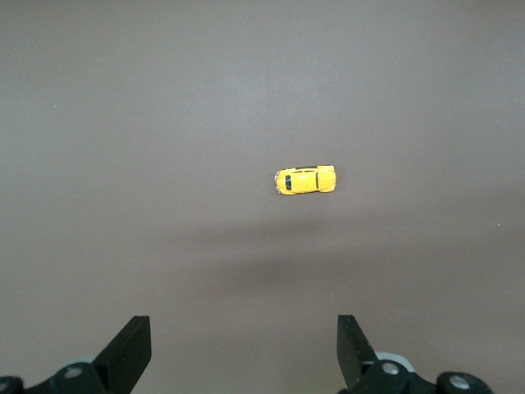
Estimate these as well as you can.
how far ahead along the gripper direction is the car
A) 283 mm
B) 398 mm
B)
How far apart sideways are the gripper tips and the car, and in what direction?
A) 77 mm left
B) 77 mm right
B)
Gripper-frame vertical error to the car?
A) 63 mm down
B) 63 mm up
B)
